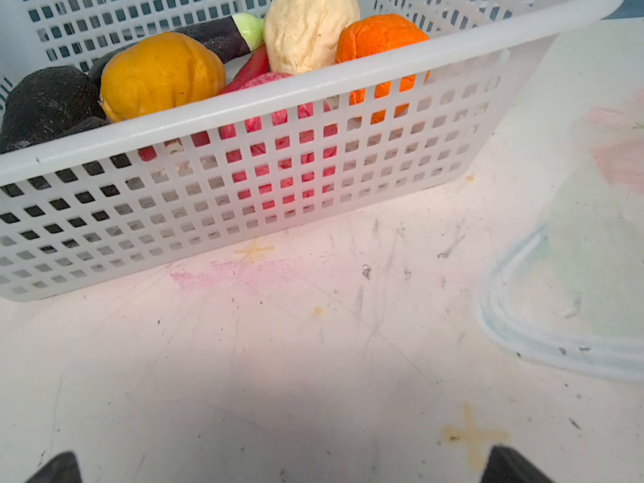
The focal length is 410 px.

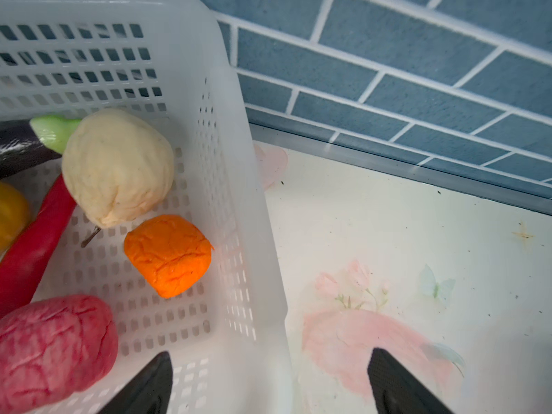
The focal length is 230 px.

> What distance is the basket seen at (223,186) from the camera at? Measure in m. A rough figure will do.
~0.16m
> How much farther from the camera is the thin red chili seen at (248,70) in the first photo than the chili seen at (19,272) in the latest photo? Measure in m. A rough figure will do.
0.15m
